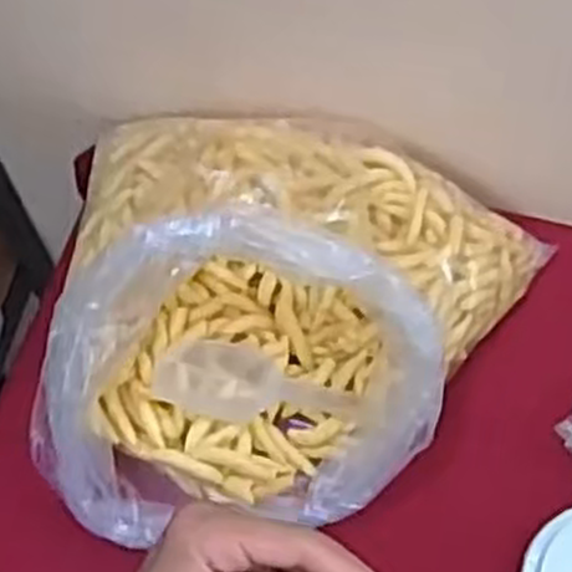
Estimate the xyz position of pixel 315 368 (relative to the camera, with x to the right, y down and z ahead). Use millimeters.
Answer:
(22, 62, 733)

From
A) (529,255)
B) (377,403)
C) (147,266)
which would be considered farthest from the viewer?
(529,255)

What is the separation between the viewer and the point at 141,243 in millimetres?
617

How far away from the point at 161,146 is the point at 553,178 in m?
0.321

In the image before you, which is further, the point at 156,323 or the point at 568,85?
the point at 568,85

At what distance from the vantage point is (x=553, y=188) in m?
0.817

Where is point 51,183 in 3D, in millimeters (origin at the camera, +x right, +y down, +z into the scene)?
(-213, -92, 920)

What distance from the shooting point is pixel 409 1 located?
2.597 feet

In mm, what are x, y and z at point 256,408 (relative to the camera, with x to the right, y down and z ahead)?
(-21, 88, 711)

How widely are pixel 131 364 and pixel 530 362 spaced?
0.293 m

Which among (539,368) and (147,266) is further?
(539,368)

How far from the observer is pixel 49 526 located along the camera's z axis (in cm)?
72.9

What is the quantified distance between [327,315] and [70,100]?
0.942ft

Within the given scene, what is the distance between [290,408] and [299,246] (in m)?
0.161

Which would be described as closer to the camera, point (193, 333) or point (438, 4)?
point (193, 333)

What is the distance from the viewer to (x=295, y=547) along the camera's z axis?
1.332ft

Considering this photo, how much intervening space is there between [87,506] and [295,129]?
312 mm

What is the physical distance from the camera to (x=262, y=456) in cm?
70.2

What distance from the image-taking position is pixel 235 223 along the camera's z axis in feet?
2.004

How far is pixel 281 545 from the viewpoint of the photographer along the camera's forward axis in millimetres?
405

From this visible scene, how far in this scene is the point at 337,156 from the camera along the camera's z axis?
0.753 m

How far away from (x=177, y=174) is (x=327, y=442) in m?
0.225

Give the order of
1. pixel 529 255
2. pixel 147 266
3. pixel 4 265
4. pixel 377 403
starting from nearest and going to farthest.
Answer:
pixel 147 266, pixel 377 403, pixel 529 255, pixel 4 265
